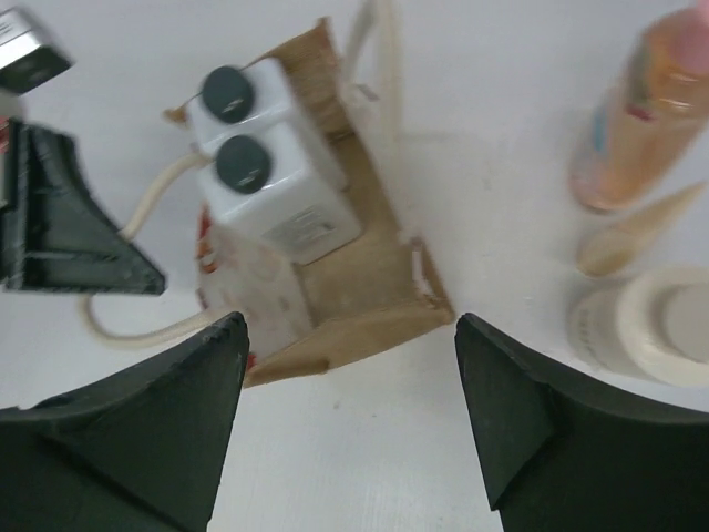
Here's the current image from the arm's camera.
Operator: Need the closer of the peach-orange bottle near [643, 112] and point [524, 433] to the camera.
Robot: point [524, 433]
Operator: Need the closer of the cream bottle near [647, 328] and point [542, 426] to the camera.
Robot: point [542, 426]
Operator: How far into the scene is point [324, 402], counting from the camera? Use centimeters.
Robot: about 40.8 cm
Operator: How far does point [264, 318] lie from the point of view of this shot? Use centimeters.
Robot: about 34.1 cm
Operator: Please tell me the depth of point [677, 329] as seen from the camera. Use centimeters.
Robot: about 22.0 cm
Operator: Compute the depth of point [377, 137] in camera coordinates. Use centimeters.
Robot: about 33.0 cm
